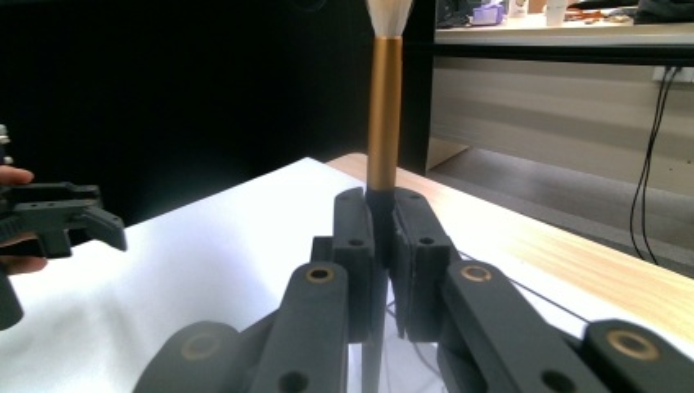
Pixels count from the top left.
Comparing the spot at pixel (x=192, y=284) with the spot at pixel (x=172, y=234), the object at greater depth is the spot at pixel (x=172, y=234).
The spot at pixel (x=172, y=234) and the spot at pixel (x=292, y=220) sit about 15 centimetres from each other.
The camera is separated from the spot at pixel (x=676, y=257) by 120 centimetres.
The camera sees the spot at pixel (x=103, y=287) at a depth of 37 centimetres.
